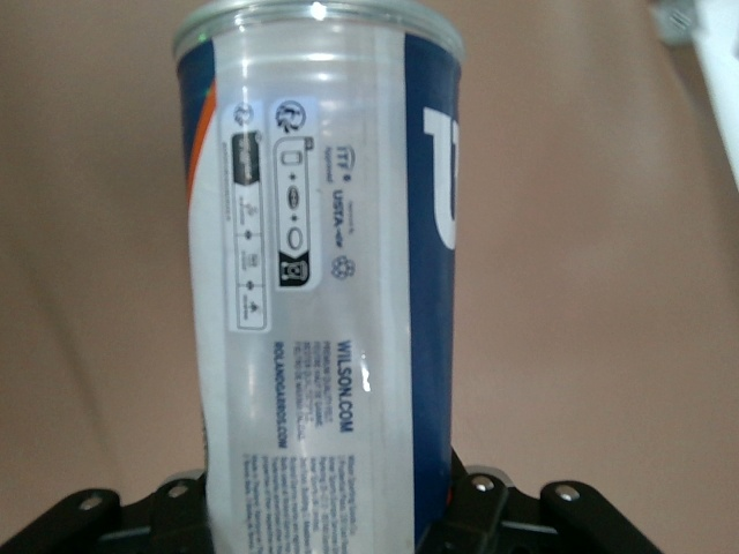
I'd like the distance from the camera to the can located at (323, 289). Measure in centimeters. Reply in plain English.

From the viewpoint of this photo, the can located at (323, 289) is 8.4 cm away.

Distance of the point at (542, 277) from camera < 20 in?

yes

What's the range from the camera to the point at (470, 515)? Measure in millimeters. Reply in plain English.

The point at (470, 515) lies at roughly 100 mm from the camera.

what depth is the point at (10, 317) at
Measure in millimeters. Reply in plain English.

The point at (10, 317) has a depth from the camera of 273 mm.

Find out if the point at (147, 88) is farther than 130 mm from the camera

yes

